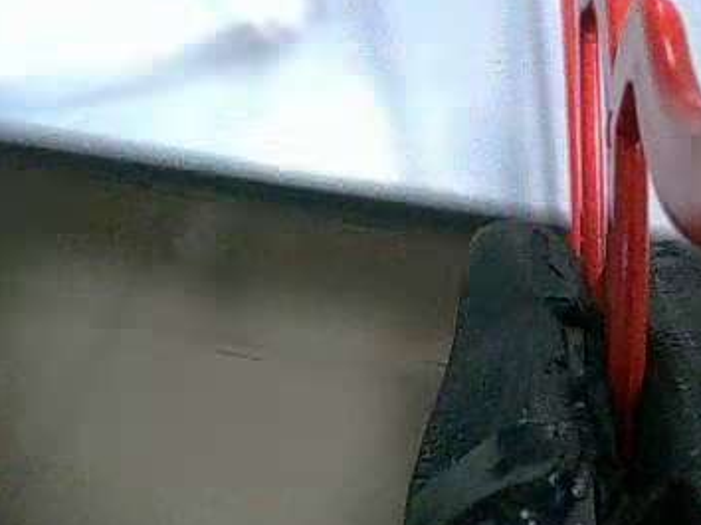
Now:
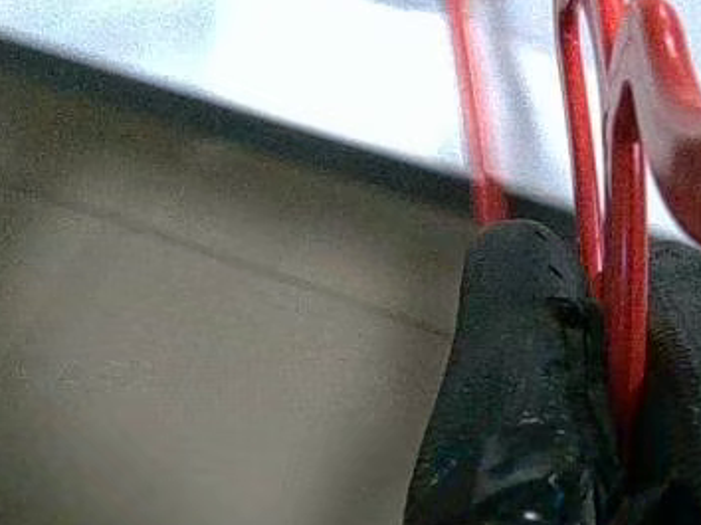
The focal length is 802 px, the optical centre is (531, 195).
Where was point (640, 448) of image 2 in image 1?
on the gripper
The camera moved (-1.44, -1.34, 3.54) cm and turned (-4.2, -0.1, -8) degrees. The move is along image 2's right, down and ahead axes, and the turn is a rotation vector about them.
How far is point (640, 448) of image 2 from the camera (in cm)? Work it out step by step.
In image 1: it moves with the camera, so can't triangulate
Estimated depth: about 6.4 cm
